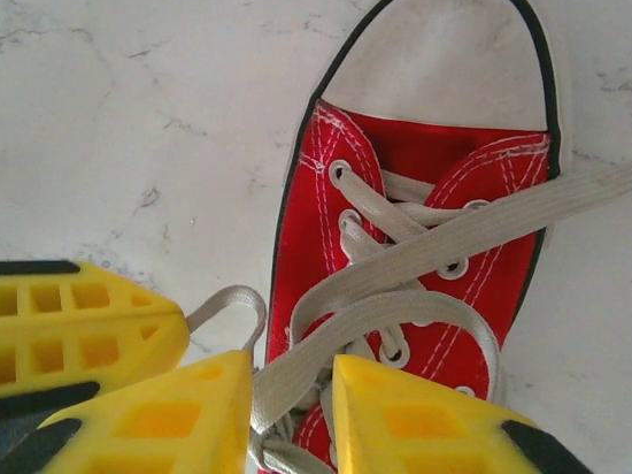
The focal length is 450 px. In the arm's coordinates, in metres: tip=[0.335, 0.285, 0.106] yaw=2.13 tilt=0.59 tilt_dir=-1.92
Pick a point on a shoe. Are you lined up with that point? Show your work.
Shoe: at (417, 152)
Where the gripper would land: (335, 340)
Gap right in the picture ≈ 0.018 m
Gap up in the picture ≈ 0.052 m
Picture right, in the arm's axes = (cos(yaw), sin(yaw)) = (cos(2.13), sin(2.13)) = (-0.531, 0.848)
Picture up, in the arm's axes = (-sin(yaw), cos(yaw)) = (-0.848, -0.531)
Move = gap right × picture right + gap up × picture up = 0.018 × (-0.531, 0.848) + 0.052 × (-0.848, -0.531) = (-0.054, -0.012) m
Goal = tip + move = (0.335, 0.285) + (-0.054, -0.012) = (0.281, 0.273) m
Distance to move = √((-0.054)² + (-0.012)²) = 0.055 m
Lined up (within 0.02 m)? 0.055 ≥ 0.02, so no
